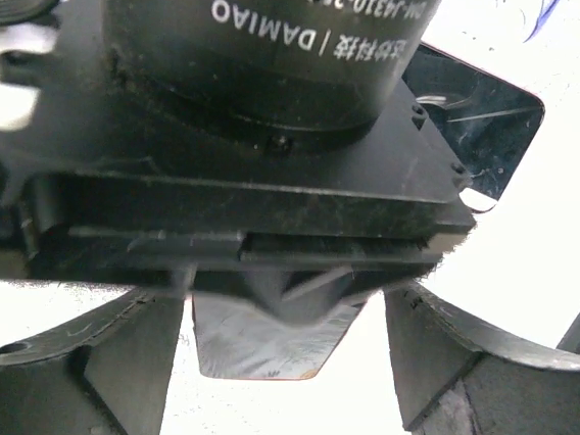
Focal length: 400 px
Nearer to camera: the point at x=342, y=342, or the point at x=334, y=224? The point at x=334, y=224
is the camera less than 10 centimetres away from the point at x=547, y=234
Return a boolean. False
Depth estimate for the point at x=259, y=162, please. Around 6.3 centimetres
